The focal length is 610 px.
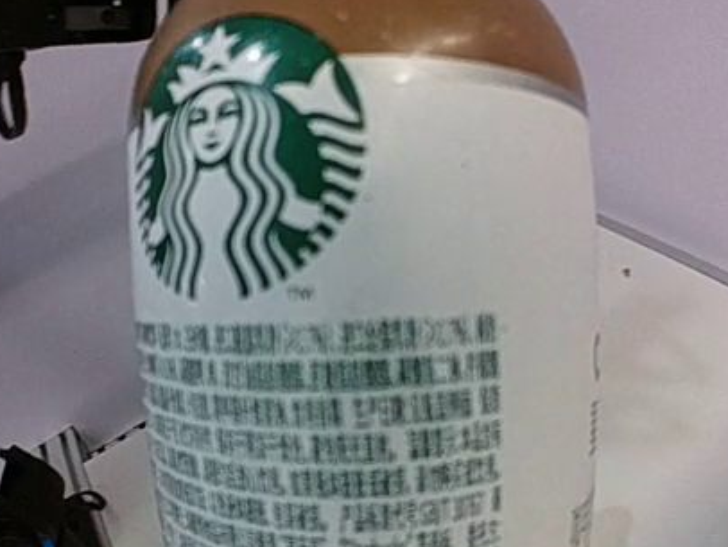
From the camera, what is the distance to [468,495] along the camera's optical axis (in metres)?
0.046

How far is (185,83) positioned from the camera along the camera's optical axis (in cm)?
4.9

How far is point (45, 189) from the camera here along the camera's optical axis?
0.561 m

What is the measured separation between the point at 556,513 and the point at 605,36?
744 mm

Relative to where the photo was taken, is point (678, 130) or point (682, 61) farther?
point (678, 130)

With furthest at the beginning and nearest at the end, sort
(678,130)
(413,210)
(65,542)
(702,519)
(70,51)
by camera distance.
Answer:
1. (678,130)
2. (70,51)
3. (65,542)
4. (702,519)
5. (413,210)

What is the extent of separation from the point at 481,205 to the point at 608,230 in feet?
2.582

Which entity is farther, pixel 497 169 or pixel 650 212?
pixel 650 212

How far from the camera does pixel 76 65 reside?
20.87 inches

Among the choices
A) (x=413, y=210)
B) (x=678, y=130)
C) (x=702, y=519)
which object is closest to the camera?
(x=413, y=210)

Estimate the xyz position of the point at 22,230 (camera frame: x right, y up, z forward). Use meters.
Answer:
(-0.352, 0.048, 0.564)

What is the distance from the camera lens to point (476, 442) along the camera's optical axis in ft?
0.152

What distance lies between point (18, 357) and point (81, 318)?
0.089 m

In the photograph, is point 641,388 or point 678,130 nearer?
point 641,388

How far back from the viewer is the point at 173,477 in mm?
53

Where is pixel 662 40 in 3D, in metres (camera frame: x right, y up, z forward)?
(0.334, 0.267, 0.601)

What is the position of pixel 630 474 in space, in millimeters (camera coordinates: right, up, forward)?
(227, -170, 469)

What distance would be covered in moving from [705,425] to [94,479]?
623 millimetres

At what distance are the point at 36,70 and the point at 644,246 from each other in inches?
28.58

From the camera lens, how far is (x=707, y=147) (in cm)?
61.5

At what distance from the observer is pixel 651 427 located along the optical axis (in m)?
0.500

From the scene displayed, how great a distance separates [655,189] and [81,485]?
768mm

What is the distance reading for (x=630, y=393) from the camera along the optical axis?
53.9cm
